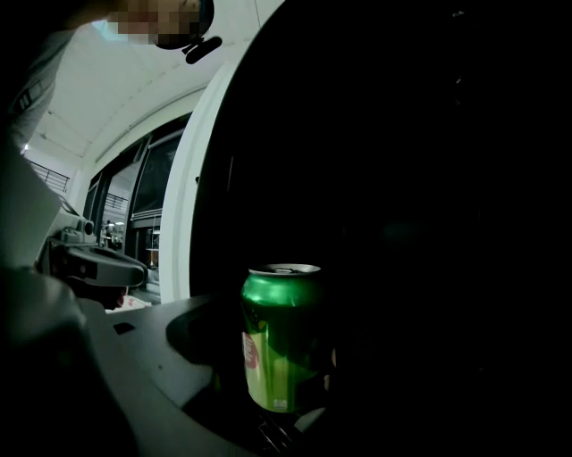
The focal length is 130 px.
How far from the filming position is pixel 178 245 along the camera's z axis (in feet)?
1.529

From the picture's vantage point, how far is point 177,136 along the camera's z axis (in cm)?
91.1

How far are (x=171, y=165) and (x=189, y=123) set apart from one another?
0.537 metres

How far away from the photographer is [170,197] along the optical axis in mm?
483

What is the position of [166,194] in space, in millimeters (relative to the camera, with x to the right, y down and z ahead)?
(-549, -139, 488)

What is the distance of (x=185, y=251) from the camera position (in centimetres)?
46.2

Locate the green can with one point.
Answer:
[279, 335]

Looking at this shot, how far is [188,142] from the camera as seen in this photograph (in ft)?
1.753

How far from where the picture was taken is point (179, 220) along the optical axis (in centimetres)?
48.0

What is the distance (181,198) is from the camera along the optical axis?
1.629ft

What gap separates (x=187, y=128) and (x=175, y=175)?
12.49 inches

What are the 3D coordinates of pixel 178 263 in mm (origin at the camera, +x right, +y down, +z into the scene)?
(-441, 161, 449)

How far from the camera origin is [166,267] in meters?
0.428
